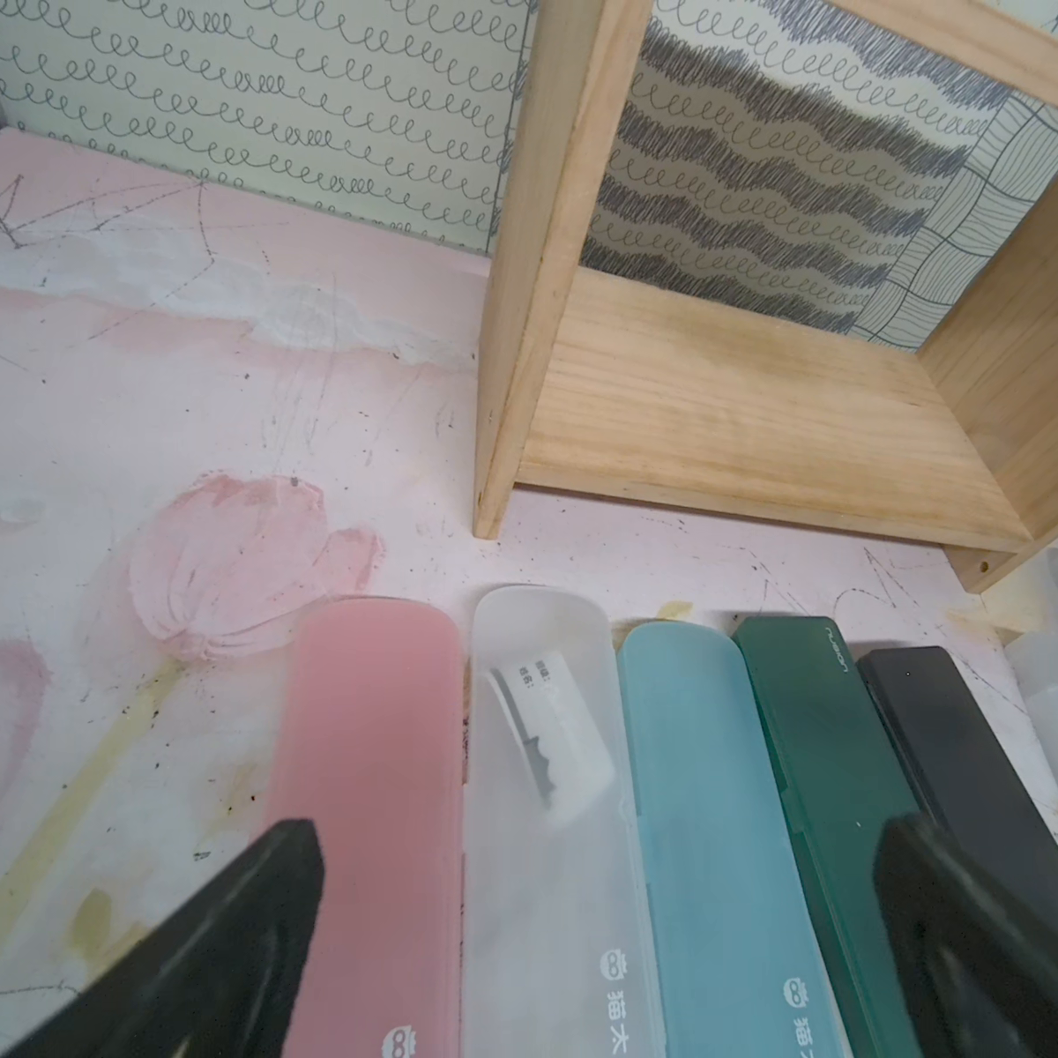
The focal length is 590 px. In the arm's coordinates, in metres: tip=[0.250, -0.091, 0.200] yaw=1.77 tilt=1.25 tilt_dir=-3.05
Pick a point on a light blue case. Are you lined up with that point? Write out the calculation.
Light blue case: at (742, 979)
Where the gripper would land, going straight down: (461, 1003)
Error right in the image ≈ 0.113 m
Error up in the image ≈ 0.010 m
Image right, in the arm's axes = (cos(yaw), sin(yaw)) = (cos(1.77), sin(1.77)) = (-0.198, 0.980)
Image up, in the arm's axes = (-sin(yaw), cos(yaw)) = (-0.980, -0.198)
Move = error right * image right + error up * image up = 0.113 * (-0.198, 0.980) + 0.010 * (-0.980, -0.198) = (-0.032, 0.109) m
Goal = tip + move = (0.250, -0.091) + (-0.032, 0.109) = (0.218, 0.018) m
Length of the move = sqrt((-0.032)^2 + 0.109^2) = 0.114 m
Lined up (within 0.02 m)? 0.114 >= 0.02, so no
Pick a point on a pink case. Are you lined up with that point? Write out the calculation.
Pink case: at (372, 725)
Where the gripper would land, going straight down: (461, 1003)
Error right in the image ≈ -0.053 m
Error up in the image ≈ 0.087 m
Image right, in the arm's axes = (cos(yaw), sin(yaw)) = (cos(1.77), sin(1.77)) = (-0.198, 0.980)
Image up, in the arm's axes = (-sin(yaw), cos(yaw)) = (-0.980, -0.198)
Move = error right * image right + error up * image up = -0.053 * (-0.198, 0.980) + 0.087 * (-0.980, -0.198) = (-0.075, -0.069) m
Goal = tip + move = (0.250, -0.091) + (-0.075, -0.069) = (0.175, -0.160) m
Length of the move = sqrt((-0.075)^2 + (-0.069)^2) = 0.102 m
Lined up (within 0.02 m)? 0.102 >= 0.02, so no
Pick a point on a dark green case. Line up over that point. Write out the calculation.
Dark green case: at (842, 784)
Where the gripper would land, going straight down: (461, 1003)
Error right in the image ≈ 0.178 m
Error up in the image ≈ 0.087 m
Image right, in the arm's axes = (cos(yaw), sin(yaw)) = (cos(1.77), sin(1.77)) = (-0.198, 0.980)
Image up, in the arm's axes = (-sin(yaw), cos(yaw)) = (-0.980, -0.198)
Move = error right * image right + error up * image up = 0.178 * (-0.198, 0.980) + 0.087 * (-0.980, -0.198) = (-0.121, 0.157) m
Goal = tip + move = (0.250, -0.091) + (-0.121, 0.157) = (0.129, 0.066) m
Length of the move = sqrt((-0.121)^2 + 0.157^2) = 0.198 m
Lined up already (within 0.02 m)? 0.198 >= 0.02, so no
